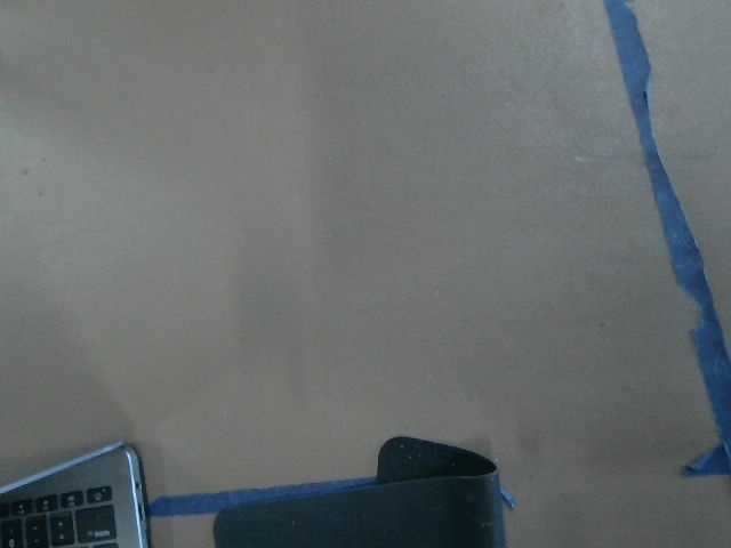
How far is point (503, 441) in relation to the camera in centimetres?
21.1

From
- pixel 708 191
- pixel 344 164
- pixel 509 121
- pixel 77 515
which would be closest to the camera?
pixel 708 191

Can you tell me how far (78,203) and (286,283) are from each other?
149mm

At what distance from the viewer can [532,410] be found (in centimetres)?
20.8

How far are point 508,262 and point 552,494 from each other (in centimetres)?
9.2

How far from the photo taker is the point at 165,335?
0.276m

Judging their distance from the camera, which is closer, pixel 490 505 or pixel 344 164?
pixel 490 505

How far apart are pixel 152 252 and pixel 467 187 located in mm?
171

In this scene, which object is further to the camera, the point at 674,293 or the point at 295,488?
the point at 295,488

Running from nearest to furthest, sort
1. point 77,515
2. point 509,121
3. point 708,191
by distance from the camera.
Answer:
point 708,191
point 509,121
point 77,515

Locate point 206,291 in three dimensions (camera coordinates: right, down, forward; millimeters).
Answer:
(-82, 10, 270)

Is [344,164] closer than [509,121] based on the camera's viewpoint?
No

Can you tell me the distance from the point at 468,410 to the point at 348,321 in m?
0.065

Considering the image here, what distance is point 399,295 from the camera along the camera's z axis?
0.233 meters

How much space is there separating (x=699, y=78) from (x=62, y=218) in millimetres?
329

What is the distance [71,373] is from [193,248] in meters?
0.105

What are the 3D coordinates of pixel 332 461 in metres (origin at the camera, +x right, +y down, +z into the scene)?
(-0.015, 0.084, 0.235)

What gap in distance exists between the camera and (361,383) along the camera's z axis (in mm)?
235

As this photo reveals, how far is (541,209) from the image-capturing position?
21.5 cm

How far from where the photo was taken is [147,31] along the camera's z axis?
0.304 meters

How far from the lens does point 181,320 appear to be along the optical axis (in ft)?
0.898

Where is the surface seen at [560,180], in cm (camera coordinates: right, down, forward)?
(7.8, -3.7, 21.3)

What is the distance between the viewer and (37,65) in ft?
1.099
